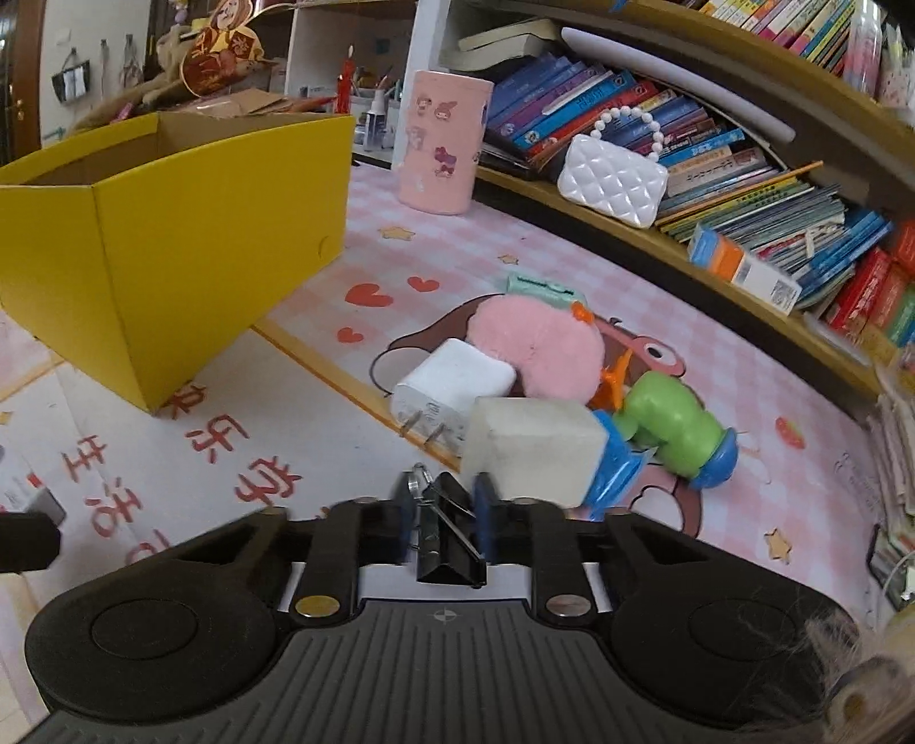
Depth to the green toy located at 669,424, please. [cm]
Close to 19.7 cm.
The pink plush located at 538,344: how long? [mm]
around 75 mm
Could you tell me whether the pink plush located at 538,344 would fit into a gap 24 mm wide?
No
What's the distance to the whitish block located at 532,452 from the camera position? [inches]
5.7 in, roughly.
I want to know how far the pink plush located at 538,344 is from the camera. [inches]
The depth is 8.4 in.
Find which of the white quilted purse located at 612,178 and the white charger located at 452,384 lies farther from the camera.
The farther one is the white quilted purse.
